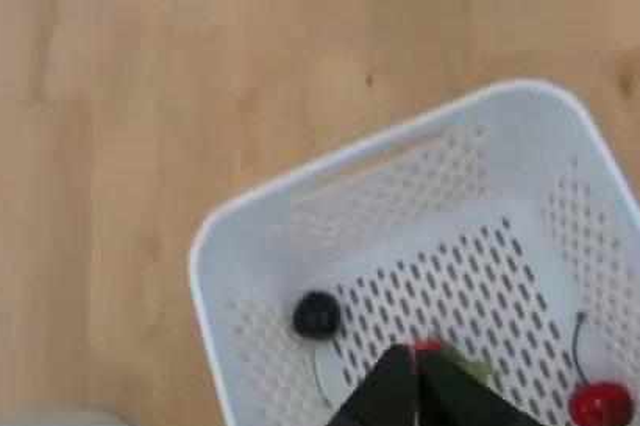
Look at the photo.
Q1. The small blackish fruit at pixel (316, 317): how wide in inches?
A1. About 0.9 in

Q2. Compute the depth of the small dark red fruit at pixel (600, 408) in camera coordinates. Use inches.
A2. About 8.4 in

